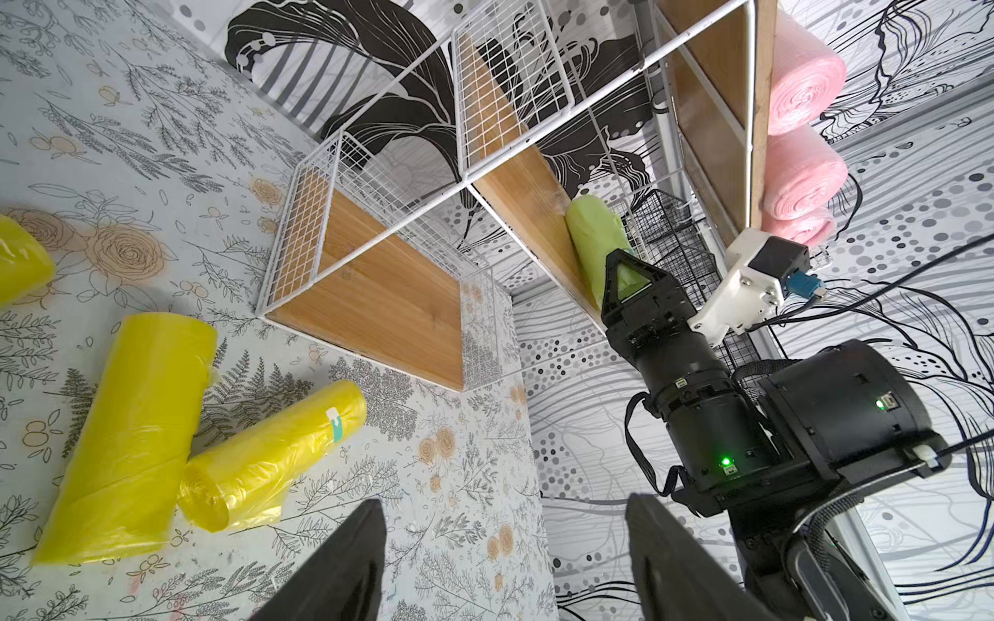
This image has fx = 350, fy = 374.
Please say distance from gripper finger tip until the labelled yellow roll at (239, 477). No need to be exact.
9 inches
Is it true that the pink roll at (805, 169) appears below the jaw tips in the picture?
no
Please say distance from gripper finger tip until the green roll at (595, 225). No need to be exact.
14 inches
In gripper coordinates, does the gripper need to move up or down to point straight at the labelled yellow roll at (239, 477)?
down
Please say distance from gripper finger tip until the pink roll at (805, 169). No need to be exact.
12 inches
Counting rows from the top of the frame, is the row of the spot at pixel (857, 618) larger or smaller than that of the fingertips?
larger
